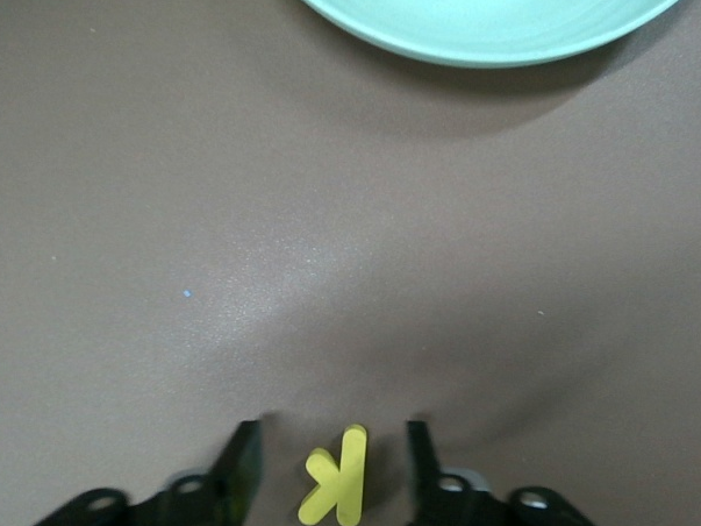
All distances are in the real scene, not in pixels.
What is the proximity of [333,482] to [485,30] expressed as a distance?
178 mm

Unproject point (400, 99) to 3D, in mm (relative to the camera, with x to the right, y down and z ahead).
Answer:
(20, -65, 181)

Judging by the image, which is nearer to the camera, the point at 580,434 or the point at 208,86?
the point at 580,434

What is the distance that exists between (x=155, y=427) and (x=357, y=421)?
0.075 metres

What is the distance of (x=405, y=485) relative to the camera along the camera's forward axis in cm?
16.2

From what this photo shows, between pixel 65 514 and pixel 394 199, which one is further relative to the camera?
pixel 394 199

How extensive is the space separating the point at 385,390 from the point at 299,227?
0.070 metres

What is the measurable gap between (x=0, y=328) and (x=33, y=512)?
6.9 cm

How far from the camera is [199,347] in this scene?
17.0 centimetres

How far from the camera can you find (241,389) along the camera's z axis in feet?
0.550

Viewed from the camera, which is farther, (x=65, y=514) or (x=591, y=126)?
(x=591, y=126)

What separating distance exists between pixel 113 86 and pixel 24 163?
0.046 m

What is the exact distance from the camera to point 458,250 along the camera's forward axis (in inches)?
6.78

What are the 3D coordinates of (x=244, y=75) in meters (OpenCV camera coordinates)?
(-0.043, -0.076, 0.183)

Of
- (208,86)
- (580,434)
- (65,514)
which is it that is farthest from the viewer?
(208,86)

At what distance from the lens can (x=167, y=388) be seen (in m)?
0.168

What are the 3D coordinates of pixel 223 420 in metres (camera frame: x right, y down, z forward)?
(-0.047, 0.058, 0.166)

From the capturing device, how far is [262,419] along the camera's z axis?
0.545ft

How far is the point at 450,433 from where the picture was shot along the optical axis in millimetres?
164

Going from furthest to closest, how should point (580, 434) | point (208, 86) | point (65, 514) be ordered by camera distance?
point (208, 86), point (580, 434), point (65, 514)

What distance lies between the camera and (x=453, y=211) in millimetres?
174

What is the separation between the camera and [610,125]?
178 mm

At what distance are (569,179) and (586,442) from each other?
100mm
